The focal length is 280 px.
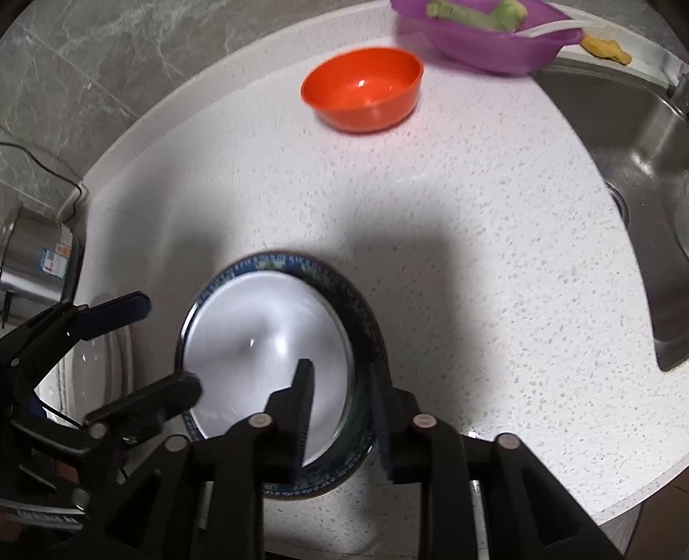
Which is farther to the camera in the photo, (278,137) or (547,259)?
(278,137)

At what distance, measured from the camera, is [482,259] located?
7.10 inches

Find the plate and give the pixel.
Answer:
[362,308]

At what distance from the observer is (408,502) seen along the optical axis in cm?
14.5

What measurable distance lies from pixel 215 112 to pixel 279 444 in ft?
1.495

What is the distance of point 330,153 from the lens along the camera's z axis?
9.74 inches

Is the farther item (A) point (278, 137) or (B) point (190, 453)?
(A) point (278, 137)

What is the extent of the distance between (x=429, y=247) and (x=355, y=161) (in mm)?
106

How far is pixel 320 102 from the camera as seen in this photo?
237 mm

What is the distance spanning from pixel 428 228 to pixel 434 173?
51 mm

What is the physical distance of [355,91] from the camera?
261 millimetres

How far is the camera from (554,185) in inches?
7.04

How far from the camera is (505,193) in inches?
7.40

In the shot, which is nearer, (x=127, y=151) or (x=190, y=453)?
(x=190, y=453)

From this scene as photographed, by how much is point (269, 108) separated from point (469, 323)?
0.332 metres

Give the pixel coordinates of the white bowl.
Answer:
(264, 345)

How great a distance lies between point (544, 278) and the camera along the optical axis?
0.162 metres

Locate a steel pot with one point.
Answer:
(29,271)

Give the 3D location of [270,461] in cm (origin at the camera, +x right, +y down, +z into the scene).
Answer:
(-2.0, 4.8, 6.2)

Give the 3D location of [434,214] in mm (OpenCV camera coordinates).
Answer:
(67, -50, 200)
